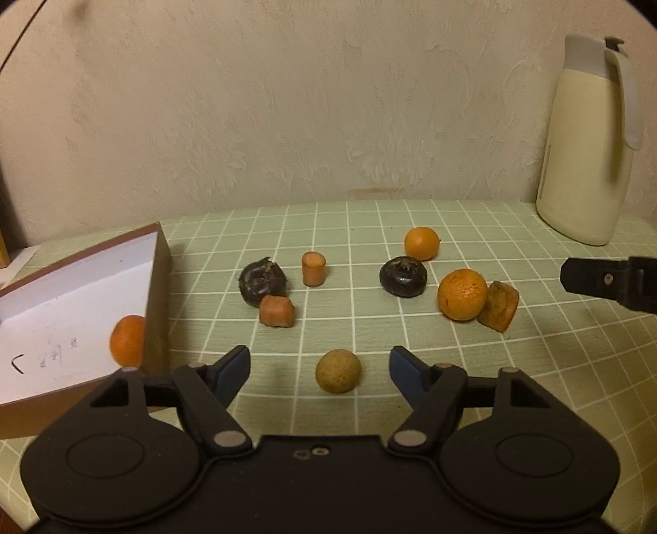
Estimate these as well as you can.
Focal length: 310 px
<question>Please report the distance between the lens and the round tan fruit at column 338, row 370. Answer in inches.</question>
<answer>6.6 inches</answer>
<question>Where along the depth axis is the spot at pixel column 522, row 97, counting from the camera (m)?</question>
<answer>0.295 meters</answer>
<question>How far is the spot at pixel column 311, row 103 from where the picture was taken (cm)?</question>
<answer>33.0 centimeters</answer>
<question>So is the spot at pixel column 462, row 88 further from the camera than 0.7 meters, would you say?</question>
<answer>No</answer>
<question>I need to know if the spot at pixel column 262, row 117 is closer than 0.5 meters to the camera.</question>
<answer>Yes</answer>
